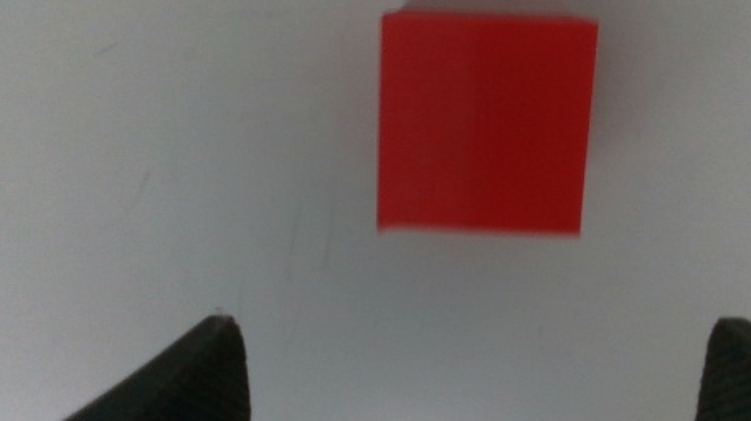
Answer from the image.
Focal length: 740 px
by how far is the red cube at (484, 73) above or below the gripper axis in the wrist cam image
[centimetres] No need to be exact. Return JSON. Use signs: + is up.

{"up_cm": 4}

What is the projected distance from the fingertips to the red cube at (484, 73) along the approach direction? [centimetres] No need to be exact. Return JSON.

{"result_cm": 6}

